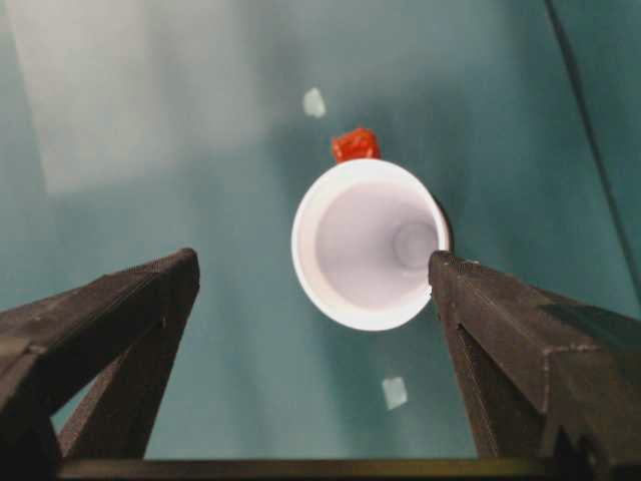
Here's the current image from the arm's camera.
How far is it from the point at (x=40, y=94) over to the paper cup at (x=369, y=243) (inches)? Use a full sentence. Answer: The point at (x=40, y=94) and the paper cup at (x=369, y=243) are 9.8 inches apart.
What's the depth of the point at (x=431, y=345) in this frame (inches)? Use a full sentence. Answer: The point at (x=431, y=345) is at a depth of 14.9 inches.
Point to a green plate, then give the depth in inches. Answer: I don't see any green plate in this image.
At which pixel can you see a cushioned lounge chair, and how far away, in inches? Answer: I can't see the cushioned lounge chair here.
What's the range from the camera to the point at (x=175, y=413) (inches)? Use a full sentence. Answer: The range from the camera to the point at (x=175, y=413) is 15.7 inches.
